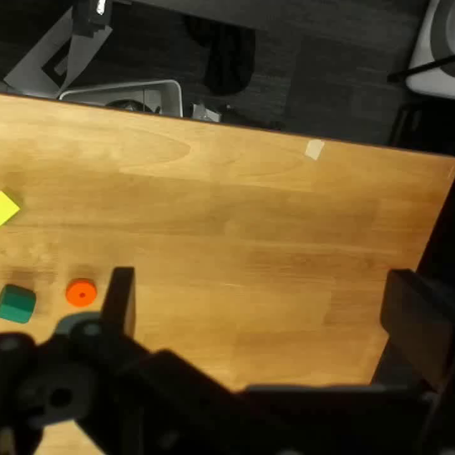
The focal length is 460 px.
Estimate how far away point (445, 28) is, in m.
1.233
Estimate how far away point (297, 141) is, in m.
0.598
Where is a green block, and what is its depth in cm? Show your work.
Pixel: (16, 299)
Edges: (11, 320), (20, 288)
Size in pixels = √((20 - 11)² + (320 - 288)²) = 33 px
Actual size ≈ 4.0 cm
Depth = focal length × actual size / size in pixels = 460 × 4.0 / 33 = 55.8 cm
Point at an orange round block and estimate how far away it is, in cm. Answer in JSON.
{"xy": [81, 291], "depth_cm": 57.6}
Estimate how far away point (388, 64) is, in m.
1.400
